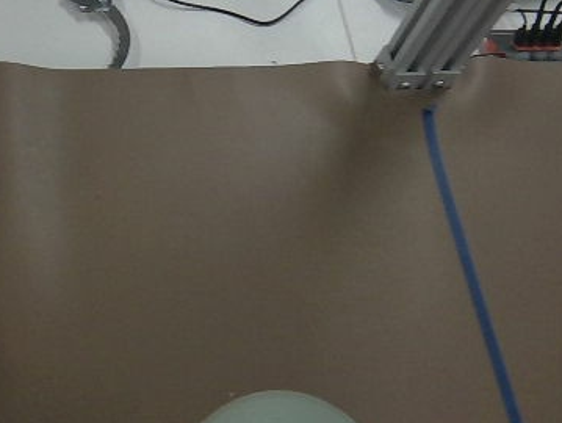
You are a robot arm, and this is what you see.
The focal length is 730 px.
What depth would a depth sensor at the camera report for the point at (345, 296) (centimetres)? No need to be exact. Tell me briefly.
About 53 centimeters.
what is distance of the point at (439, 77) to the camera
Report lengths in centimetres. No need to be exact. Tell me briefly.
Roughly 60 centimeters from the viewpoint.
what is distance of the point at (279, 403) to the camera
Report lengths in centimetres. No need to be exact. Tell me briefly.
Approximately 17 centimeters.
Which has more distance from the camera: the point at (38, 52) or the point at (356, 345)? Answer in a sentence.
The point at (38, 52) sits farther back.
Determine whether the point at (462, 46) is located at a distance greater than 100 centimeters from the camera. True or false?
False
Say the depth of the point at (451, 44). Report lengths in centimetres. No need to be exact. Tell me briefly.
Close to 56 centimeters.
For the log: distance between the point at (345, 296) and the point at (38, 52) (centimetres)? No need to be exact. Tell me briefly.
Roughly 33 centimeters.
